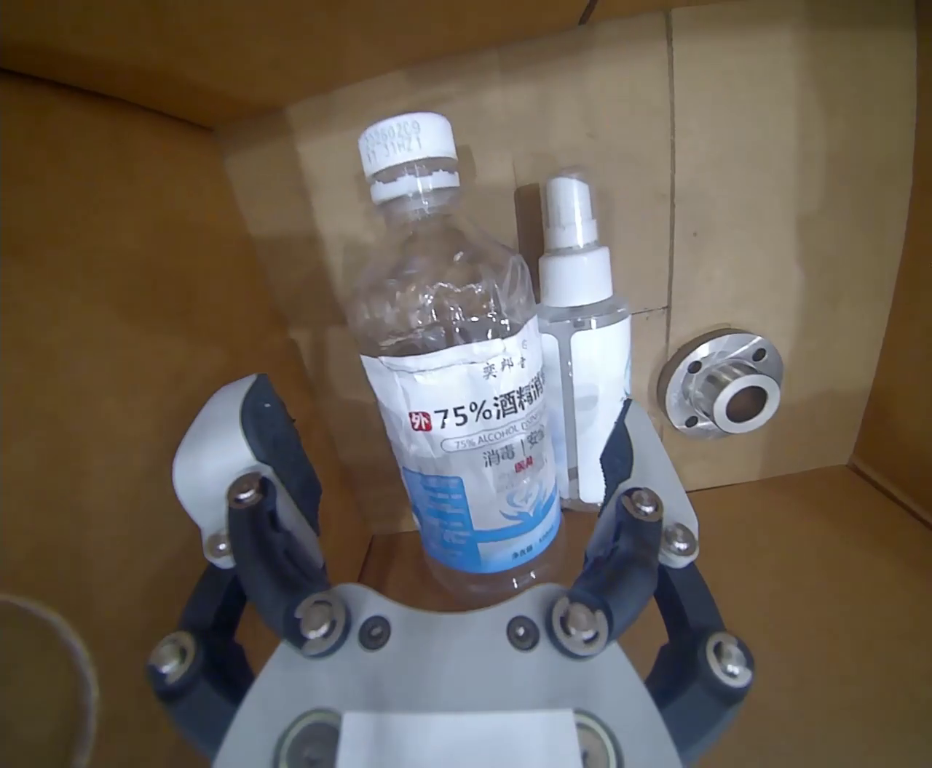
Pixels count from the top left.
[request] I'm wondering whether the round metal flange @ [719, 388] is less wide than 25 mm. (yes/no)
[reply] No.
[request] Estimate the physical length of the white cap @ [571, 225] from the picture. Give it in mm. Number only.
[reply] 26
[request] What's the grasp width for the white cap @ [571, 225] in mm? Number only.
[reply] 17
[request] The bottle @ [441, 310] — depth in mm? Number only.
[reply] 105
